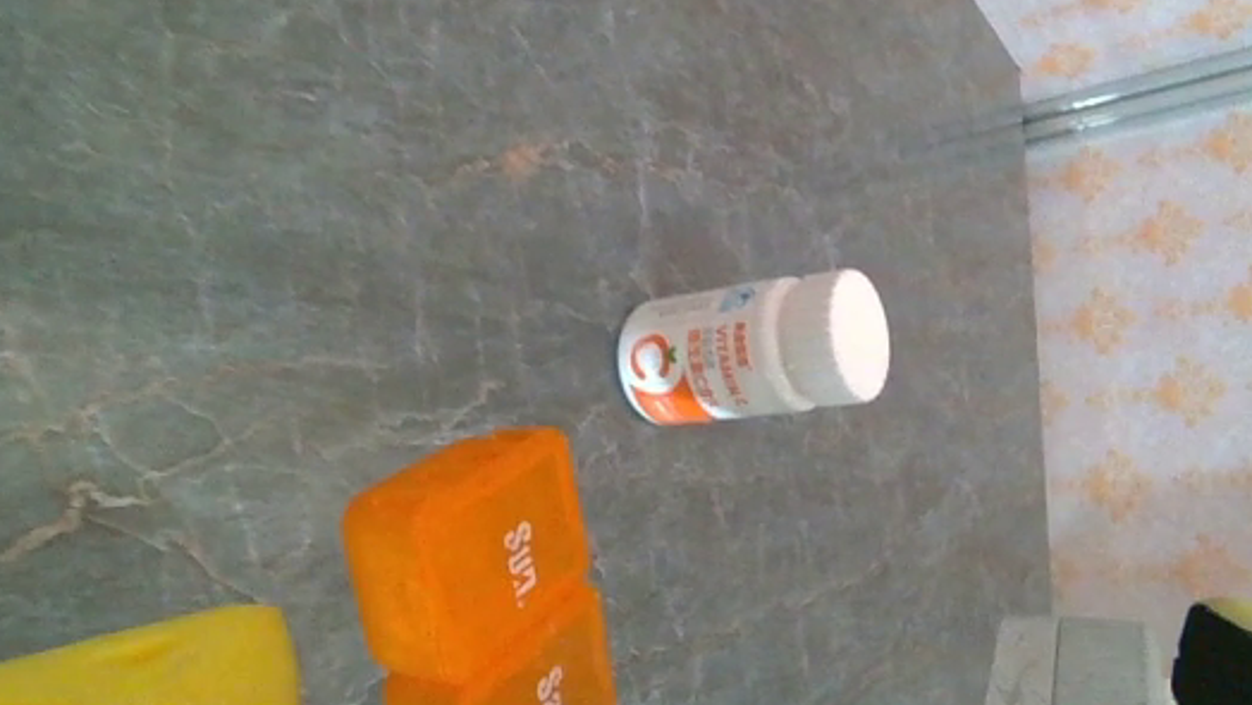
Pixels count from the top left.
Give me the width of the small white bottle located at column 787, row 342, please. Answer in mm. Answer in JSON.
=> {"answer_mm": 41}
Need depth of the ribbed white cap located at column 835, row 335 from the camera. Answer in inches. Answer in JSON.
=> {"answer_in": 10.8}
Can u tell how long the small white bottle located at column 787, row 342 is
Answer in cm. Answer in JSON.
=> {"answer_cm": 9.0}
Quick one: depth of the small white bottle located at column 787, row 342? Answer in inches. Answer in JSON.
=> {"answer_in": 11.0}
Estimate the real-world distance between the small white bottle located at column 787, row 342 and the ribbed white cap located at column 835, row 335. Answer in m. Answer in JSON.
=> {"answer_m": 0.015}
